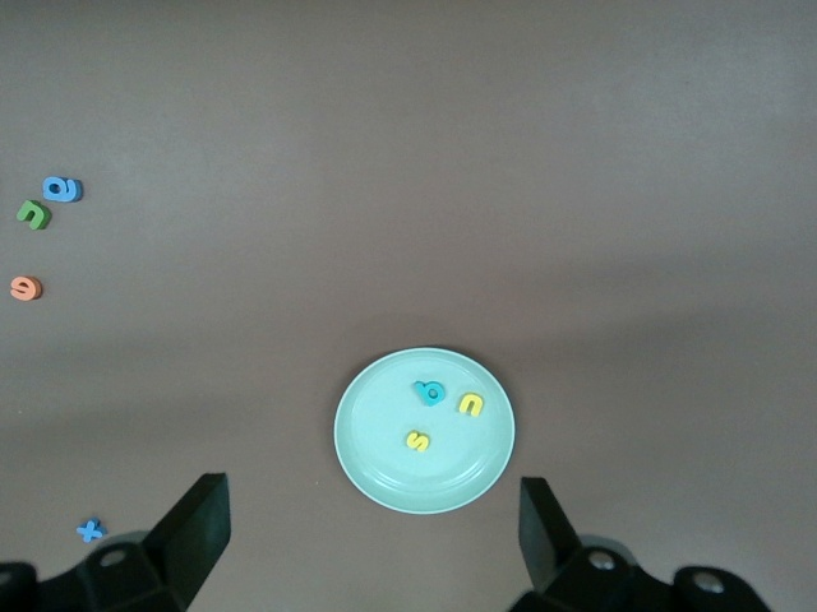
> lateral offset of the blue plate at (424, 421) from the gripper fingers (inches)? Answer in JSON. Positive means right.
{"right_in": 1.1}
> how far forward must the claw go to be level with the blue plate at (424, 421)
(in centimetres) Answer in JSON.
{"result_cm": 38.6}
